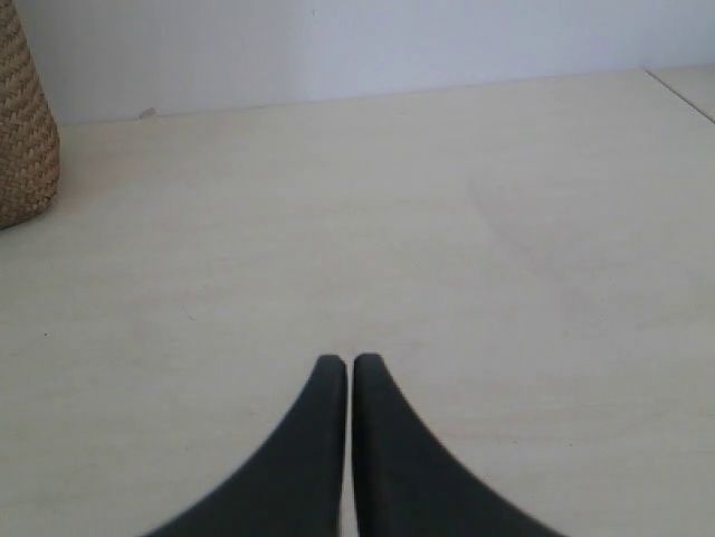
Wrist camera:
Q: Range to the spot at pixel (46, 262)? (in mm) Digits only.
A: 441
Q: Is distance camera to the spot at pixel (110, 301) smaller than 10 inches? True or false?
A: false
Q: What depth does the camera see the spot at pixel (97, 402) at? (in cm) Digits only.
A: 32.2
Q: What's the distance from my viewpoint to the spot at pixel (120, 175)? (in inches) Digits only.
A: 21.8
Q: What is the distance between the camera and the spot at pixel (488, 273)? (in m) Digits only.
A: 0.384
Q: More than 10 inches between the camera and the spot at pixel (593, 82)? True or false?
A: true
